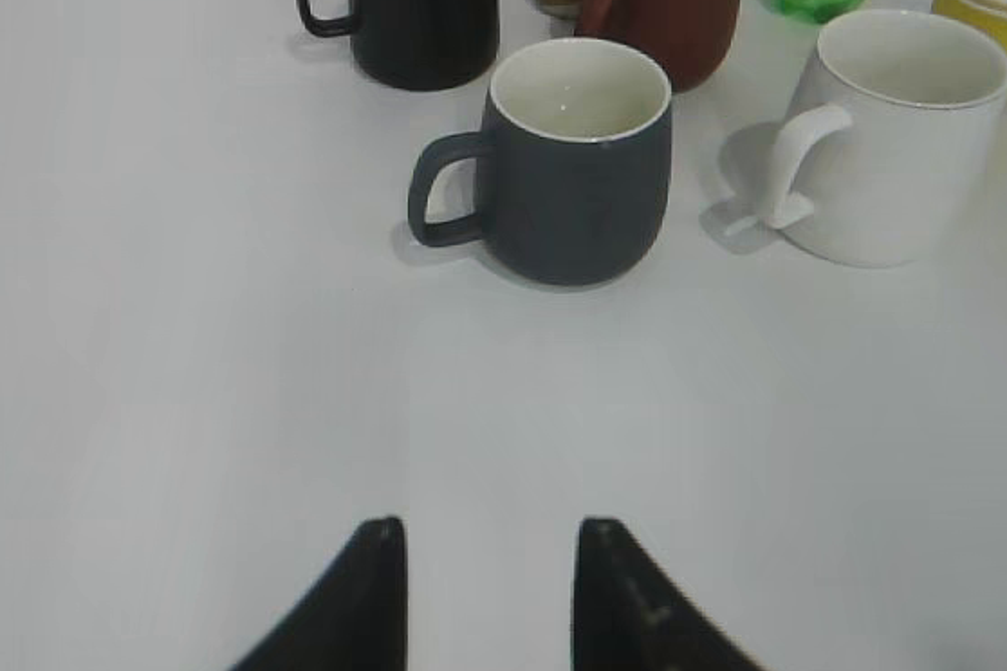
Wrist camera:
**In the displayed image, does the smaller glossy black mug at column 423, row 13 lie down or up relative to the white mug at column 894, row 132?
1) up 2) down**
1

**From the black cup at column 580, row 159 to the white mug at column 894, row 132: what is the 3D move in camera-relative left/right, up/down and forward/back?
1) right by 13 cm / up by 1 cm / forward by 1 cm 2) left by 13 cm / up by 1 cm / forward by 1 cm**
1

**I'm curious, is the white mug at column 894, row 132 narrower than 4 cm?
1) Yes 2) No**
2

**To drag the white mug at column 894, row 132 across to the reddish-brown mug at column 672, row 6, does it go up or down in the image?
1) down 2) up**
2

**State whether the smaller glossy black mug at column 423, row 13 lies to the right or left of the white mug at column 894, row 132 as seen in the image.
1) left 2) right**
1

